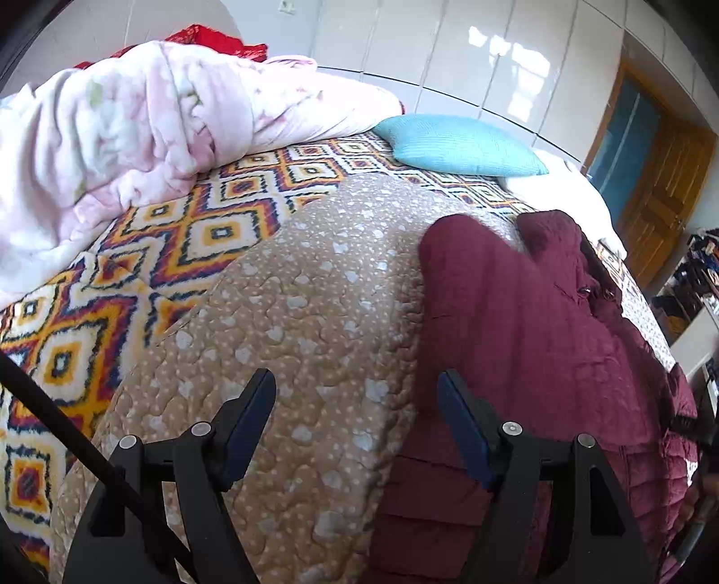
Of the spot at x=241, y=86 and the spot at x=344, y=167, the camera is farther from the spot at x=344, y=167.
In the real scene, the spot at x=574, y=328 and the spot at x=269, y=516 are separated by 267 mm, point to point.
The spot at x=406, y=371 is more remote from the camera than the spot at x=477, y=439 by 124 mm.
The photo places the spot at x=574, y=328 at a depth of 189 mm.
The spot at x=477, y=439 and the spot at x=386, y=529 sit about 86 mm from each other.
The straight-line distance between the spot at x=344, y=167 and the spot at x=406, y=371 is 437 mm.
